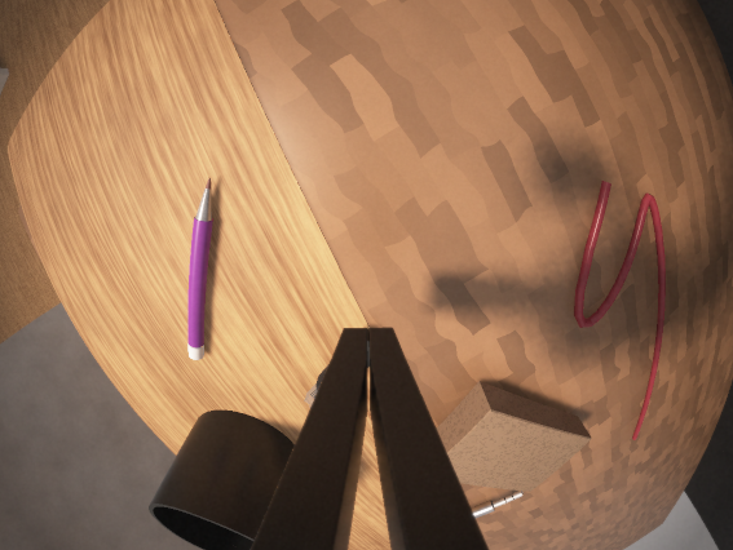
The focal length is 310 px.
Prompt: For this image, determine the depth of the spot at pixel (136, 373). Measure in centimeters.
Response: 17.5

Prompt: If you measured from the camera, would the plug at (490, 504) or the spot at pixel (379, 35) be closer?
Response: spot at pixel (379, 35)

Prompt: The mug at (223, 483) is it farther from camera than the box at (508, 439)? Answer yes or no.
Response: no

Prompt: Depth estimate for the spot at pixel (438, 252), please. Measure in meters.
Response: 0.138

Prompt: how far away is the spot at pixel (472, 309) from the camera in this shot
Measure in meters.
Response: 0.148

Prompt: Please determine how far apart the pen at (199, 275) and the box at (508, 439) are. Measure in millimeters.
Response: 191

